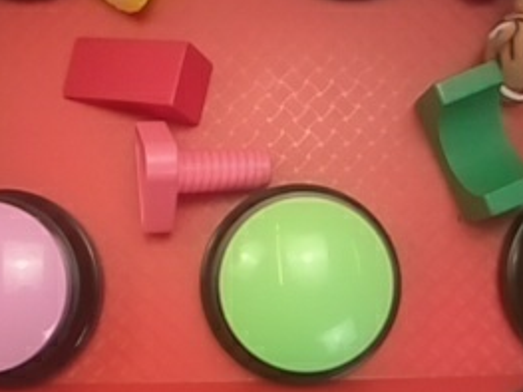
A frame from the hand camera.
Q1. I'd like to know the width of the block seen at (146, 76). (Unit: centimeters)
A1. 3.2 cm

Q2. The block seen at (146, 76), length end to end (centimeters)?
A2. 6.6 cm

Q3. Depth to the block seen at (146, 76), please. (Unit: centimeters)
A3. 29.3 cm

